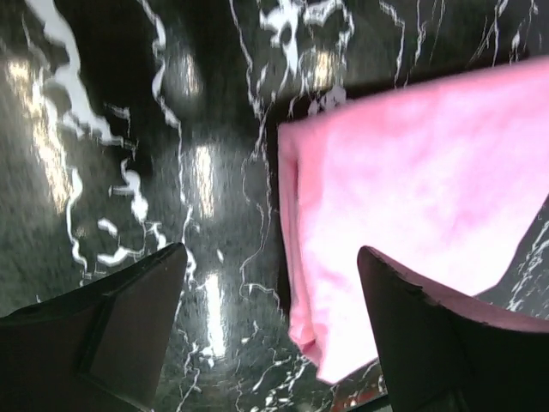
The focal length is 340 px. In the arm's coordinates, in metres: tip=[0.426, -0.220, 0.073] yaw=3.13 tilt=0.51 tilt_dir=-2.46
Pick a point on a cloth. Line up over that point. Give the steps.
Cloth: pixel (427, 173)
Going straight down, the gripper lands at: (232, 192)
Offset right in the image ≈ 0.112 m
Offset up in the image ≈ 0.008 m
Image right, in the arm's axes = (cos(yaw), sin(yaw)) = (cos(3.13), sin(3.13)) = (-1.000, 0.012)
Image up, in the arm's axes = (-sin(yaw), cos(yaw)) = (-0.012, -1.000)
Move = offset right * image right + offset up * image up = 0.112 * (-1.000, 0.012) + 0.008 * (-0.012, -1.000) = (-0.112, -0.007) m
Goal = tip + move = (0.426, -0.220) + (-0.112, -0.007) = (0.314, -0.227) m
Distance to move = sqrt((-0.112)^2 + (-0.007)^2) = 0.112 m
Lined up before the move (within 0.02 m)? 0.112 >= 0.02, so no
